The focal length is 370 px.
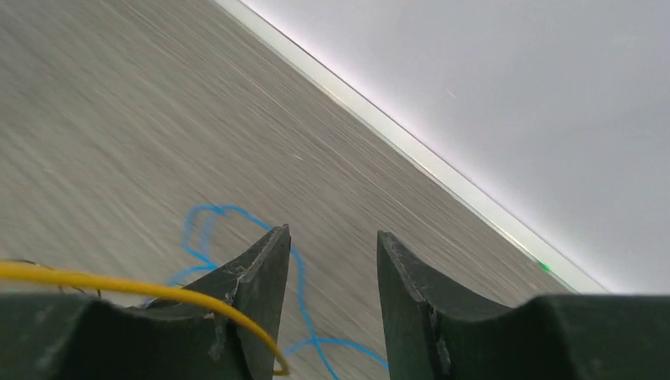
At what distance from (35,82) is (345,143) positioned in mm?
289

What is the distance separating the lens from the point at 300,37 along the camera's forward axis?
39.2 cm

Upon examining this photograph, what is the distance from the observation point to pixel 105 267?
0.284 meters

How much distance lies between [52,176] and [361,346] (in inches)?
11.47

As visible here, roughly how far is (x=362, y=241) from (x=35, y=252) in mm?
258

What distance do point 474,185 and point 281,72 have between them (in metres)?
0.225

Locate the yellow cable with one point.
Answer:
(105,285)

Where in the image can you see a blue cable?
[224,207]

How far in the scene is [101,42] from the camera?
0.359 m

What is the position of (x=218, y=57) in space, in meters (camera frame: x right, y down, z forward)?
(-0.117, -0.133, 0.370)

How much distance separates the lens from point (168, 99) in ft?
1.134

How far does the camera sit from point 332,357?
28.0 centimetres

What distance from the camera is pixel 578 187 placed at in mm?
287

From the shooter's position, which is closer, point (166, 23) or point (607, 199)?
point (607, 199)

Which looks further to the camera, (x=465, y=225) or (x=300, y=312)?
(x=465, y=225)

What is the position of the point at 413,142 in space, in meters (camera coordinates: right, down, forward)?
(0.081, -0.049, 0.374)

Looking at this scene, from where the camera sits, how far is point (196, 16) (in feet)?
1.267

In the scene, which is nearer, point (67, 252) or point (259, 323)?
point (259, 323)

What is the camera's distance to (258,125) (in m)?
0.347
